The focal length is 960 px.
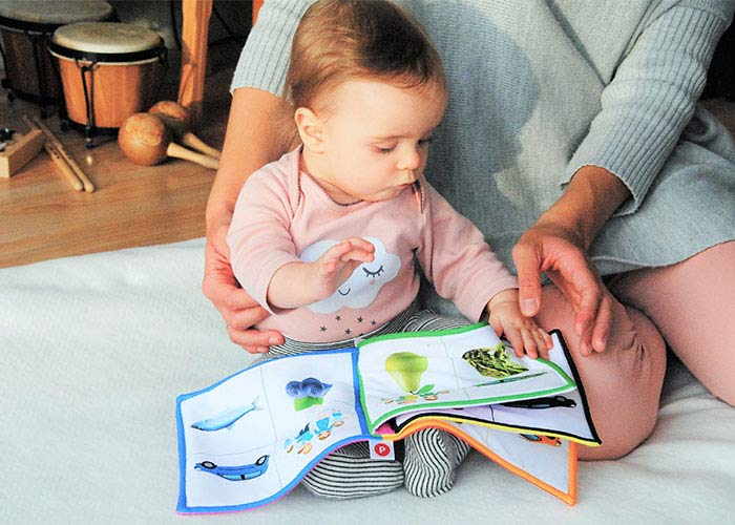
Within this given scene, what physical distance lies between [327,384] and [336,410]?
0.19 feet

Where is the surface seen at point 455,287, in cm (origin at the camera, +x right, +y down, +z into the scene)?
(11, 3, 118)

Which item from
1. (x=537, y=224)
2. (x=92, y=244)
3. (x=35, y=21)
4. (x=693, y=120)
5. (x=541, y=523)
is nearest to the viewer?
(x=541, y=523)

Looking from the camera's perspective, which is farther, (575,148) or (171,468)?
(575,148)

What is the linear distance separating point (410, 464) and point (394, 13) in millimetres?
489

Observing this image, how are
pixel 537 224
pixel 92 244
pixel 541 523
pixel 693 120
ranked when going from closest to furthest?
pixel 541 523 → pixel 537 224 → pixel 693 120 → pixel 92 244

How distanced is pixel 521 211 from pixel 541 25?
0.25 metres

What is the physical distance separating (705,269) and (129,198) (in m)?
1.38

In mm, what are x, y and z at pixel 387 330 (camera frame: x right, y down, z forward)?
(25, 82, 1165)

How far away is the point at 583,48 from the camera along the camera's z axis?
1313 millimetres

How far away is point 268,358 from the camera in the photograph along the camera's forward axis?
1.13m

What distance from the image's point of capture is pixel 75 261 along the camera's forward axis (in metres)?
1.43

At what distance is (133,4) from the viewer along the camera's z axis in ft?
9.99

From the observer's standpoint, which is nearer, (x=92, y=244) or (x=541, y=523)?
(x=541, y=523)

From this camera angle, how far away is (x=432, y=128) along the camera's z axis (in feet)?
3.49

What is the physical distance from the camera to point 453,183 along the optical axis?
131 centimetres

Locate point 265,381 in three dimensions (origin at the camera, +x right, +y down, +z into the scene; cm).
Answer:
(-11, 13, 107)

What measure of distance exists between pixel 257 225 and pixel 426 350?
238 millimetres

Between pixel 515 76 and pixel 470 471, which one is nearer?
pixel 470 471

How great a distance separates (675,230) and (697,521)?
0.38 m

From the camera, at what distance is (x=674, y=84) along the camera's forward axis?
4.14ft

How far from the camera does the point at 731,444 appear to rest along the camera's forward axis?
1.07 m

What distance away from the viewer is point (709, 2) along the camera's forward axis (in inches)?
50.9
